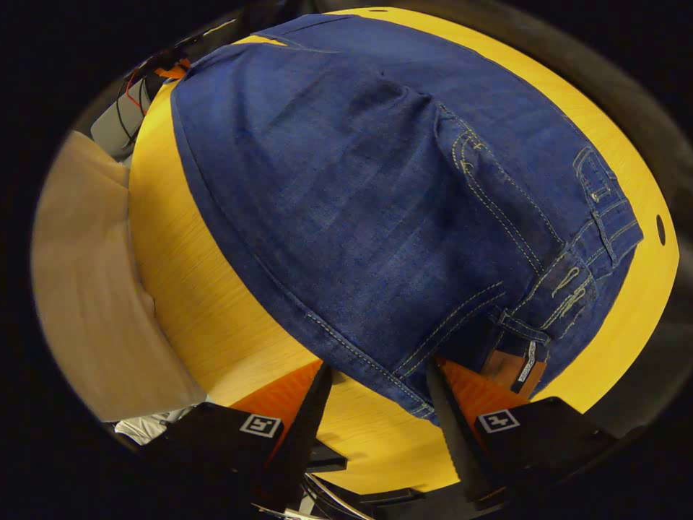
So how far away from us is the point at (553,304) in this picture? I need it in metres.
0.110
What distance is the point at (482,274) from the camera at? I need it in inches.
5.0
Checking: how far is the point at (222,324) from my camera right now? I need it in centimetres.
15.7
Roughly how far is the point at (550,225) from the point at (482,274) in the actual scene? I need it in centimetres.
7.2
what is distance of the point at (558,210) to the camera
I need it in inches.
4.7
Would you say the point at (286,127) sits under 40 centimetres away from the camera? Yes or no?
yes
